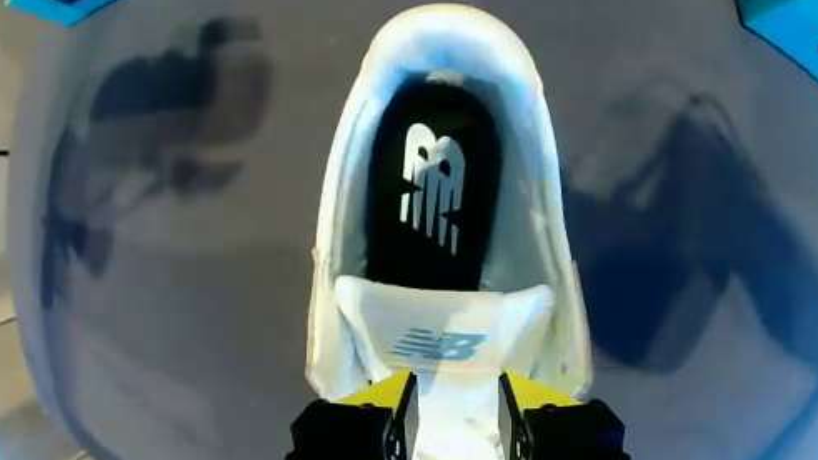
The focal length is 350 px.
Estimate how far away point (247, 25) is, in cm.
18.0
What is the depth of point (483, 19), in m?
0.09
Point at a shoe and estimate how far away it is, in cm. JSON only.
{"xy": [445, 274], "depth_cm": 16.5}
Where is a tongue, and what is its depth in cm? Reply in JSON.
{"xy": [457, 337], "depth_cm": 10.8}
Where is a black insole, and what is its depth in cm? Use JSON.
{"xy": [433, 159], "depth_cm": 15.3}
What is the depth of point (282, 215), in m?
0.20
